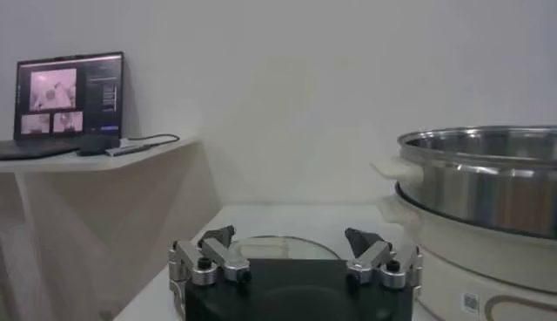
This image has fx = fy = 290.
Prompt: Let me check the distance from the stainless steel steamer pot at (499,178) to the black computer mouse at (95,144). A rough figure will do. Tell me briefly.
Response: About 66 cm apart.

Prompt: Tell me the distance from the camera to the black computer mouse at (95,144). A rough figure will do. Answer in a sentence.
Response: The black computer mouse at (95,144) sits about 57 cm away.

